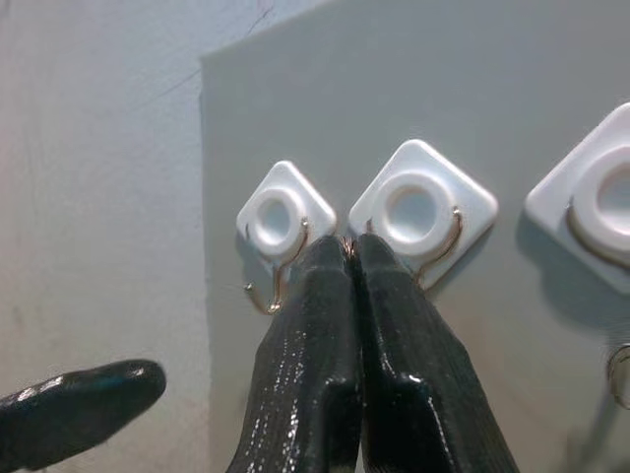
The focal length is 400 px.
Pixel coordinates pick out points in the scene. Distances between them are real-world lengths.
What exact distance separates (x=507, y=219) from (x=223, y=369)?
14.9cm

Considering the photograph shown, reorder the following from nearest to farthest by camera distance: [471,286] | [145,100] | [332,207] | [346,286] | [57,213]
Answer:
[346,286], [471,286], [332,207], [145,100], [57,213]

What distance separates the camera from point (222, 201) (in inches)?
7.83

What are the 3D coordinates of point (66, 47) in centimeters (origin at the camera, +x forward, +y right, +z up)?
(29.1, -18.4, 13.5)

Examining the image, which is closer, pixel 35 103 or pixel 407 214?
pixel 407 214

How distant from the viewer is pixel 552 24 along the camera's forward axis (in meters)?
0.117

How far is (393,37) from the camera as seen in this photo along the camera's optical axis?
147mm

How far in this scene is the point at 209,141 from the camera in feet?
0.675

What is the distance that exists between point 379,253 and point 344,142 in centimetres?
8.3

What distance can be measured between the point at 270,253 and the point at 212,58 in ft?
0.365

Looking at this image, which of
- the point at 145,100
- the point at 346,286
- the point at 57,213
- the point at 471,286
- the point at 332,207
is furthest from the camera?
the point at 57,213

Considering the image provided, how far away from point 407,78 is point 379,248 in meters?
0.083

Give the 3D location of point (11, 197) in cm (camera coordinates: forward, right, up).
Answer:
(33.1, -25.5, 2.8)

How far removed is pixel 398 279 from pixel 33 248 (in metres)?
0.328

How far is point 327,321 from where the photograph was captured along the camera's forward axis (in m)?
0.065

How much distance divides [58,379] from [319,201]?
11.6 cm

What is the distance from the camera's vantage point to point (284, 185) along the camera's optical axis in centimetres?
17.4

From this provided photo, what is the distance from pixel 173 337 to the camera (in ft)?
0.720

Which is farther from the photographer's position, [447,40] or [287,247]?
[287,247]

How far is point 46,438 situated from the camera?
142 mm

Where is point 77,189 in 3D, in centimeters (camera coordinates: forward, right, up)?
(27.3, -16.5, 2.9)

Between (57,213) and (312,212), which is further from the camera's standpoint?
(57,213)

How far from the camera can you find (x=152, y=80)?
9.21 inches
